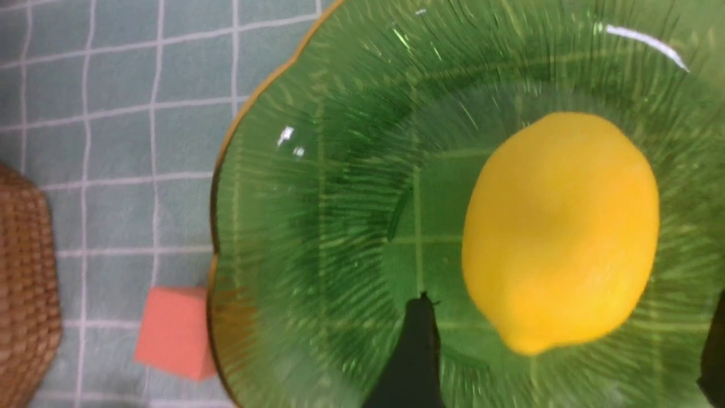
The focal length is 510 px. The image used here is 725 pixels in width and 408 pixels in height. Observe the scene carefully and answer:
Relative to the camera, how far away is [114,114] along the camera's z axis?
0.295 metres

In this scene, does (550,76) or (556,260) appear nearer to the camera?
(556,260)

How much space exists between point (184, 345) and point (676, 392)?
0.671ft

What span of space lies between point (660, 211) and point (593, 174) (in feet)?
0.221

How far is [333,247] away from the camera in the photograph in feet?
0.818

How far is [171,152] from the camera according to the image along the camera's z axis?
281mm

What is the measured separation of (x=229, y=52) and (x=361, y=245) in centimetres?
12.9

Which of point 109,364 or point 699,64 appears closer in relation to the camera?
point 699,64

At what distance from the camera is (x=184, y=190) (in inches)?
10.89

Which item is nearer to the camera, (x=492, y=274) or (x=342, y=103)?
(x=492, y=274)

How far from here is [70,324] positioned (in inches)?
11.35

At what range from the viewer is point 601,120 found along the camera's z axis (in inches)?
7.21

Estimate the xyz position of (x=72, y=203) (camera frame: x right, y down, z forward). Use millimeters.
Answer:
(-173, -6, 297)

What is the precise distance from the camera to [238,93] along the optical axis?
27.3 cm

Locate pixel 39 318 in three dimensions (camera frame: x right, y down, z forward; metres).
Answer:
(-0.179, 0.056, 0.276)

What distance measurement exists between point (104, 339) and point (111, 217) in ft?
0.219

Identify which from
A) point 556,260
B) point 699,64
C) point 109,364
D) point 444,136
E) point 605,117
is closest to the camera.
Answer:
point 556,260

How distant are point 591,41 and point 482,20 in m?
0.044

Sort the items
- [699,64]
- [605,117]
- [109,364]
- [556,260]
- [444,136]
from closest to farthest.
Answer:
[556,260] < [699,64] < [605,117] < [444,136] < [109,364]

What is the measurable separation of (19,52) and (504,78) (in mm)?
296

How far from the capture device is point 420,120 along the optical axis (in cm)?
24.1

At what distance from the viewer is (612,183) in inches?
6.46

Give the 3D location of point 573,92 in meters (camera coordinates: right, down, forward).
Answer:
(0.086, -0.052, 0.222)
